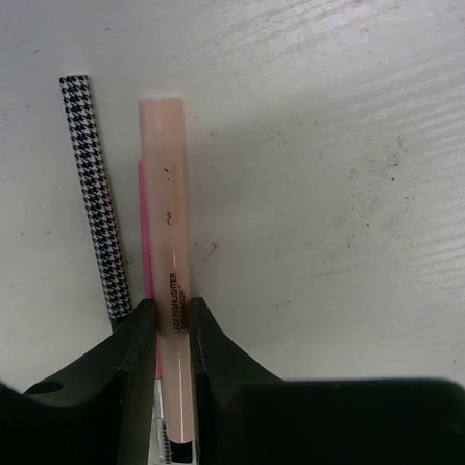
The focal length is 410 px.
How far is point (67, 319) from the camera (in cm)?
16.9
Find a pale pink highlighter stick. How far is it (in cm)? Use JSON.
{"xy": [162, 115], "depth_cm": 12.7}
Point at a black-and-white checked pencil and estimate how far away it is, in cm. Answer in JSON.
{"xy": [78, 104], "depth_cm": 13.4}
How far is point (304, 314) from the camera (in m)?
0.145
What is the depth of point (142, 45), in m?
0.124
